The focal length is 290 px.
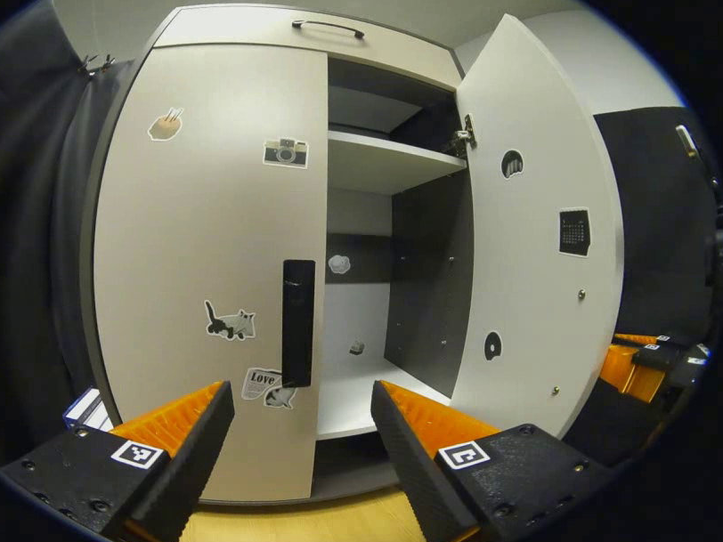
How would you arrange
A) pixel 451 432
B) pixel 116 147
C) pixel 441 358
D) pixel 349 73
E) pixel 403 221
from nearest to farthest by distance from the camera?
pixel 451 432 < pixel 116 147 < pixel 349 73 < pixel 441 358 < pixel 403 221

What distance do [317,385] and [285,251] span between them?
0.180 meters

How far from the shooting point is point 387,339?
2.320ft

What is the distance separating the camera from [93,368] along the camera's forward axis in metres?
0.191

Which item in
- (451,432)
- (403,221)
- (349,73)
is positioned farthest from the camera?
(403,221)

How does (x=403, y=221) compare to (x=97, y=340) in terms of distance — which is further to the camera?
(x=403, y=221)

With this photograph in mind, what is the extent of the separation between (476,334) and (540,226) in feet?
0.687

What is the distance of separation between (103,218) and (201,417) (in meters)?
0.254

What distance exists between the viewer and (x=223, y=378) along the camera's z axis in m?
0.261

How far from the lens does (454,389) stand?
1.476ft

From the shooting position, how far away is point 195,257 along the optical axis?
242mm

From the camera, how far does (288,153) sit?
0.273 m

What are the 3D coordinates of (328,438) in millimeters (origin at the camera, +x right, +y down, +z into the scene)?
(-36, 293, 368)

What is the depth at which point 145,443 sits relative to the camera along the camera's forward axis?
0.203ft

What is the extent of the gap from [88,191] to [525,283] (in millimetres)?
526

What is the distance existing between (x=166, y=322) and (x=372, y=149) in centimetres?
36.0

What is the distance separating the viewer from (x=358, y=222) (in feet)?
2.149

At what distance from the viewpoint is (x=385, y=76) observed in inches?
14.21

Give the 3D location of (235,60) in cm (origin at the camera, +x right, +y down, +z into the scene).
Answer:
(-13.9, -30.3, 23.6)

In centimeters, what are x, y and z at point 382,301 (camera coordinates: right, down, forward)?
(5.4, 8.5, 70.6)

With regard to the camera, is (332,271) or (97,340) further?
(332,271)

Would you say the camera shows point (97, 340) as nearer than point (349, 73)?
Yes

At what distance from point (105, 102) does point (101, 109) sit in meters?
0.028
